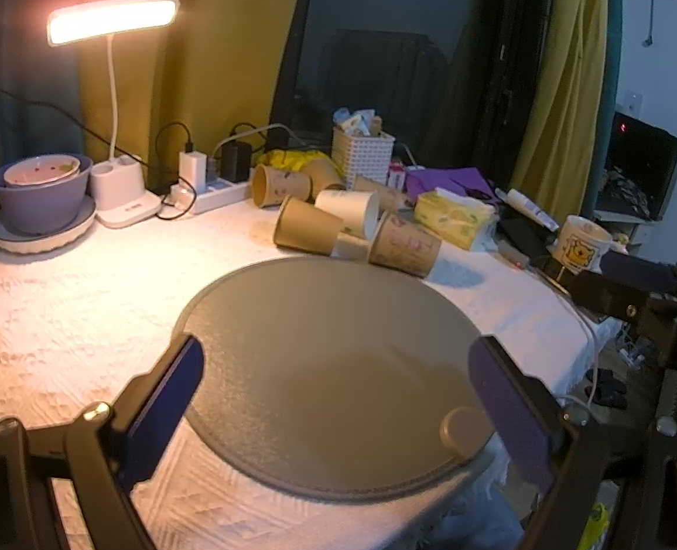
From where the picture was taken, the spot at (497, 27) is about 933 millimeters away.
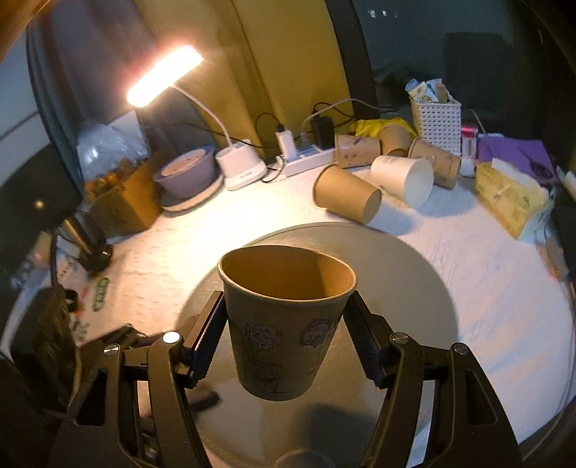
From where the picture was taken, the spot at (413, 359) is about 60 millimeters away.
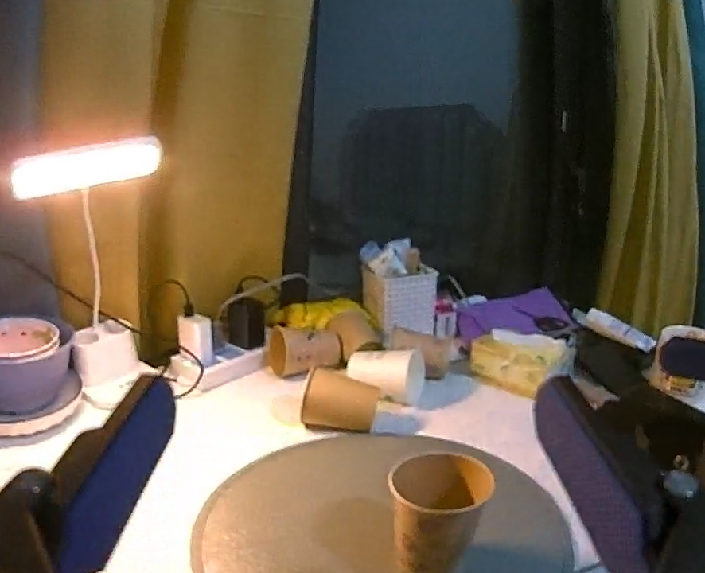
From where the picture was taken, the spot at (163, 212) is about 609 millimeters away.
